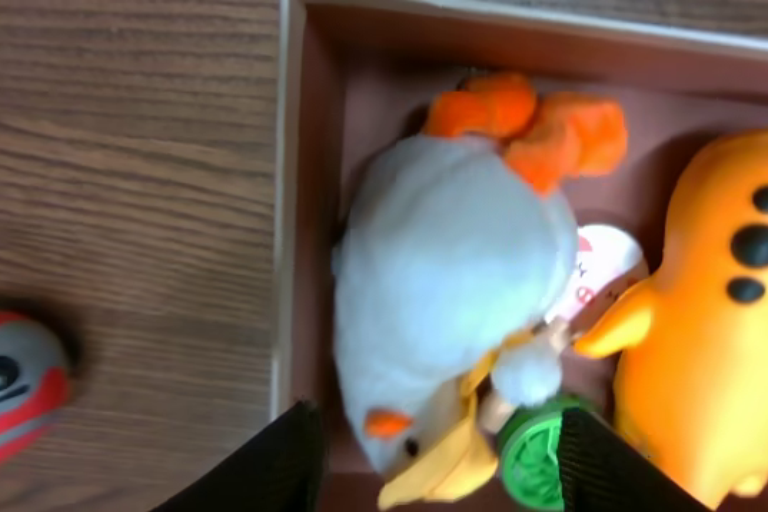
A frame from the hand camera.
1. Direction check: does moving the green round toy at pixel 529,435 to the orange toy at pixel 742,356 mean going left or right in the image?
[A] left
[B] right
[B] right
2. On the screen, to get to the green round toy at pixel 529,435, which vertical direction does the orange toy at pixel 742,356 need to take?
[A] up
[B] down
[B] down
